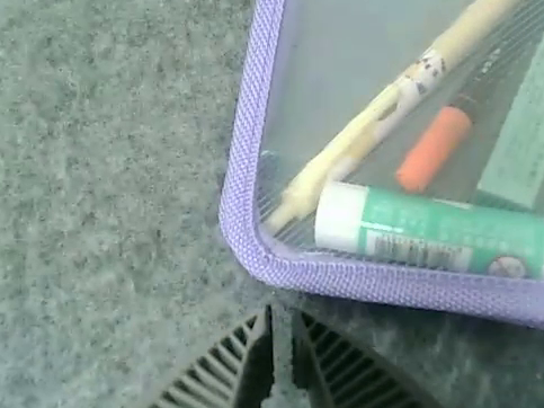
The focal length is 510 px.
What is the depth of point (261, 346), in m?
0.115
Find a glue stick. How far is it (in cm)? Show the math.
Pixel: (384, 224)
Endpoints: (471, 271), (481, 208)
Span in pixels = sqrt((481 - 471)^2 + (271 - 208)^2) = 64 px
Physical span ≈ 1.8 cm
Depth = focal length * physical span / span in pixels = 510 * 1.8 / 64 = 14.3 cm
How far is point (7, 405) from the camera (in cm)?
15.6
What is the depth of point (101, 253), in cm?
16.6
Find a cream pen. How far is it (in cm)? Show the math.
Pixel: (376, 121)
Endpoints: (393, 82), (416, 105)
Span in pixels = sqrt((416 - 393)^2 + (105 - 82)^2) = 33 px
Physical span ≈ 1.1 cm
Depth = focal length * physical span / span in pixels = 510 * 1.1 / 33 = 17.0 cm
